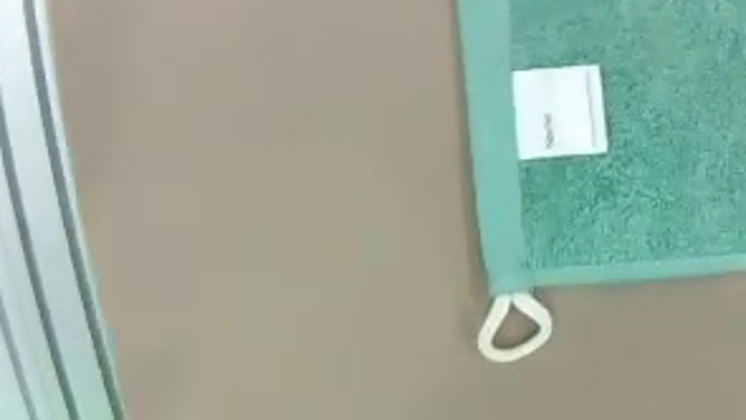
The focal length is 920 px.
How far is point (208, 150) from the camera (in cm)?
32.5
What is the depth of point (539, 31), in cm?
31.0
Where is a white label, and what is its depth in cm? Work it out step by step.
Pixel: (557, 105)
Edge pixels: (557, 70), (563, 156)
Size in the image = sqrt((563 - 557)^2 + (156 - 70)^2) = 86 px
Physical size: about 3.1 cm
Depth = focal length * physical size / size in the image = 920 * 3.1 / 86 = 33.2 cm
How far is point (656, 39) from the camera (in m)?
0.311
